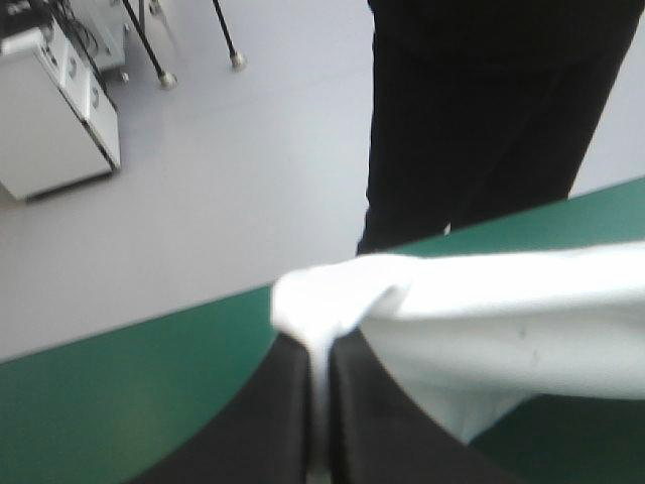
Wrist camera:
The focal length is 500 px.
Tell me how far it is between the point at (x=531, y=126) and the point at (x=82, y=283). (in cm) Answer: 142 cm
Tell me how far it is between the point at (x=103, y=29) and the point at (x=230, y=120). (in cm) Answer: 71 cm
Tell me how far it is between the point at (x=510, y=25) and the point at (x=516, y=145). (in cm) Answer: 28 cm
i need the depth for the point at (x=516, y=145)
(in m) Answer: 0.77 m
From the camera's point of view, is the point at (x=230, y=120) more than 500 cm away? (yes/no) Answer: no
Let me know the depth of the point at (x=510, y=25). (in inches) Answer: 21 in
